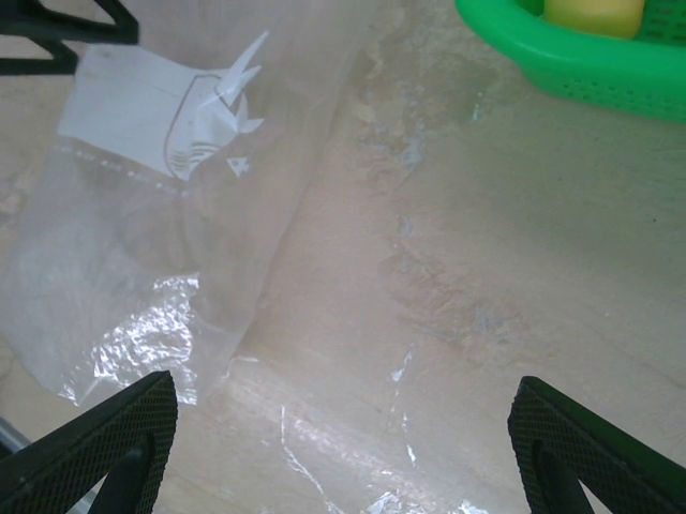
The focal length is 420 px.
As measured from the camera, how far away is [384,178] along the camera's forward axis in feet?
0.85

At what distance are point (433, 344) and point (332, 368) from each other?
6.3cm

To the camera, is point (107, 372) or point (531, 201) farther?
point (107, 372)

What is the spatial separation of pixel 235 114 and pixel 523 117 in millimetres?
162

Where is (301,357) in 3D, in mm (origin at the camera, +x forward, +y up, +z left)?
(265, -65, 24)

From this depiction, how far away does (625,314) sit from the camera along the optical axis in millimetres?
214

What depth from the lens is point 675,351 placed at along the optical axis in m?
0.21

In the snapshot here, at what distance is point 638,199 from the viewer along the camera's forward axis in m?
0.22

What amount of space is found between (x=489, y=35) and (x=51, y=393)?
0.38m

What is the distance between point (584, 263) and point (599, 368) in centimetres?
5.5

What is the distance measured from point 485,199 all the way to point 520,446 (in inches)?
6.86

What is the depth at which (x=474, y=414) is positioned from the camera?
0.23 meters

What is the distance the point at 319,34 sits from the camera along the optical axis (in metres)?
0.28

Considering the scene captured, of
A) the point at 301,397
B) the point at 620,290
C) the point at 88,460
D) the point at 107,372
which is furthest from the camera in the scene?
the point at 107,372

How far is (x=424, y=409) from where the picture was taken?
23.9 cm

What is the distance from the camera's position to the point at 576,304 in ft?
0.73

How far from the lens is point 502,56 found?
24.6cm

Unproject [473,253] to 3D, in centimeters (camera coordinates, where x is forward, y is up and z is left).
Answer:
(24.0, 0.1, -7.6)

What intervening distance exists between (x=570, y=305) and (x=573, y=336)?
0.02 metres

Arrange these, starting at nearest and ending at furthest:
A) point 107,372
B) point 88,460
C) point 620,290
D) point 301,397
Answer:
point 88,460, point 620,290, point 301,397, point 107,372

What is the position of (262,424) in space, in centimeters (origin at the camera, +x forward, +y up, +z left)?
(26.9, -10.9, 5.0)

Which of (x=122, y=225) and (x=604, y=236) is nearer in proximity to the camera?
(x=604, y=236)

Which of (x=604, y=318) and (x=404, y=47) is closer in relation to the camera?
(x=604, y=318)
